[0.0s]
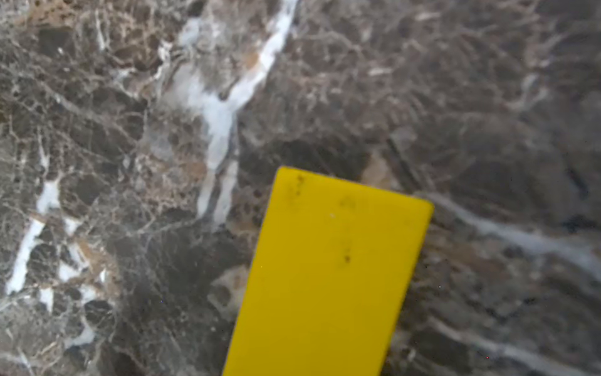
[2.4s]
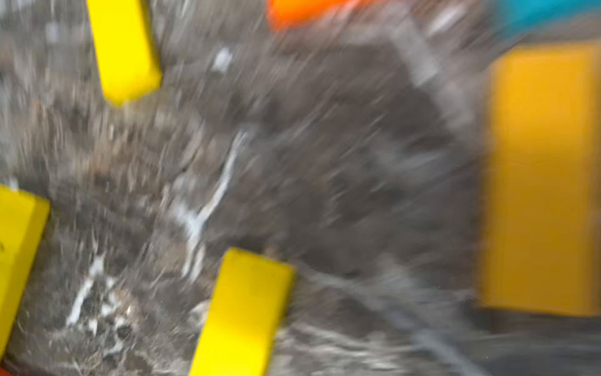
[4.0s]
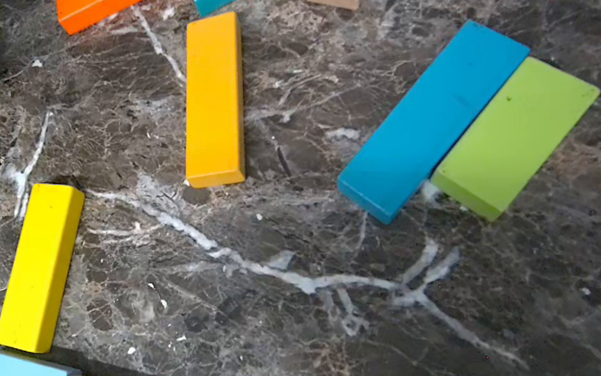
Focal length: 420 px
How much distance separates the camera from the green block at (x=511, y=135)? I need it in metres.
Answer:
About 0.212 m.
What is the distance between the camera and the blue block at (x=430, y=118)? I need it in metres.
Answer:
About 0.218 m.
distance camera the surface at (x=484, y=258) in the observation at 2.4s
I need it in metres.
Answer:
About 0.192 m.
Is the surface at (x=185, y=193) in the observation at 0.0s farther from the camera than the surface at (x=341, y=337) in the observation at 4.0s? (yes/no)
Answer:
No.
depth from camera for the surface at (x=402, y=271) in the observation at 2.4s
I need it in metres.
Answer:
About 0.193 m.
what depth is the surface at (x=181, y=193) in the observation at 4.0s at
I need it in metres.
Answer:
About 0.231 m.
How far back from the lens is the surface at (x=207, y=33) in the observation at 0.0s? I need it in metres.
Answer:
About 0.111 m.
